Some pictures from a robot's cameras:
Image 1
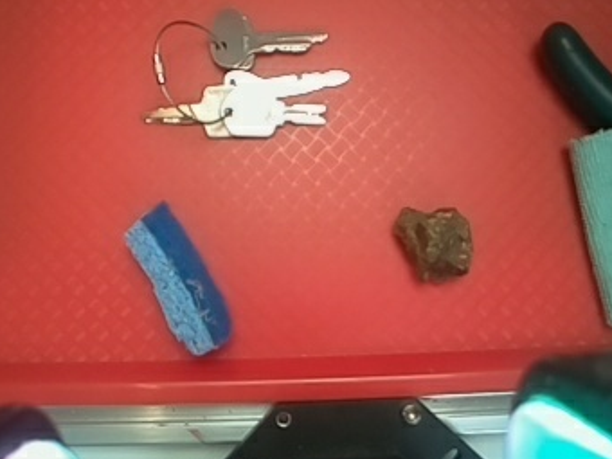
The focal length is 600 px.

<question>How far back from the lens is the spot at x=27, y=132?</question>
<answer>The camera depth at the spot at x=27, y=132 is 30.5 cm.</answer>
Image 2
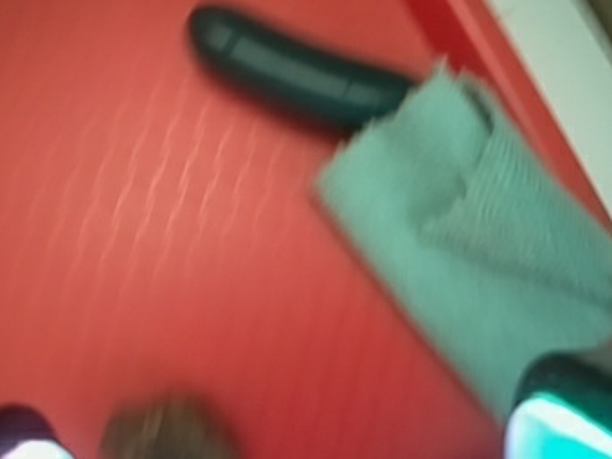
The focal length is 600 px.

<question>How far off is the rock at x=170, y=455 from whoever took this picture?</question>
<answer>The rock at x=170, y=455 has a depth from the camera of 16.9 cm.</answer>
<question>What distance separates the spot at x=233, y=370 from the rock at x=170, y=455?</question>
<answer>A string stretched from the spot at x=233, y=370 to the rock at x=170, y=455 would measure 3.2 cm.</answer>
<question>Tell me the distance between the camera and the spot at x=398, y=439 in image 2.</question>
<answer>Looking through the camera, the spot at x=398, y=439 in image 2 is about 18.7 cm away.</answer>
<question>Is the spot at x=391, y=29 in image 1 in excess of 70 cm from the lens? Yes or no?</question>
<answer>No.</answer>
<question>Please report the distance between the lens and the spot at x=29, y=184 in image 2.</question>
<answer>The picture puts the spot at x=29, y=184 in image 2 at a depth of 18.7 cm.</answer>
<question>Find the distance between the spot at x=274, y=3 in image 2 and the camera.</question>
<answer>The range from the camera to the spot at x=274, y=3 in image 2 is 19.9 cm.</answer>
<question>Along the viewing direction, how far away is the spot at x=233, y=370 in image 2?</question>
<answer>The spot at x=233, y=370 in image 2 sits 18.6 cm from the camera.</answer>
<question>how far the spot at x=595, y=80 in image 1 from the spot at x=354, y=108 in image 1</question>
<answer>Between the spot at x=595, y=80 in image 1 and the spot at x=354, y=108 in image 1, the distance is 12.2 cm.</answer>
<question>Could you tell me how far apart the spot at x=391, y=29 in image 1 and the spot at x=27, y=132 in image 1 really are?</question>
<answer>In the real scene, the spot at x=391, y=29 in image 1 and the spot at x=27, y=132 in image 1 are separated by 19.9 cm, point to point.</answer>
